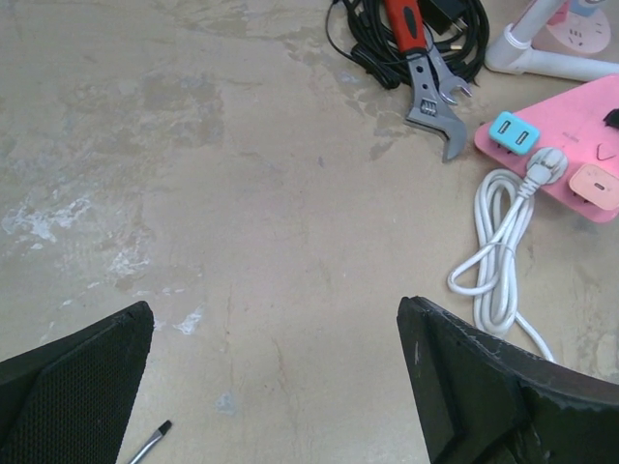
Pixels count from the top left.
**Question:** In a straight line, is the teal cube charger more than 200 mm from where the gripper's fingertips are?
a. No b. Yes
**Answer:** b. Yes

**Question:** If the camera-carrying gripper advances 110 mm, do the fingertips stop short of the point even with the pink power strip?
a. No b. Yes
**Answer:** b. Yes

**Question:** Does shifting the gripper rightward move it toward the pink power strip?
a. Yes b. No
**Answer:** a. Yes

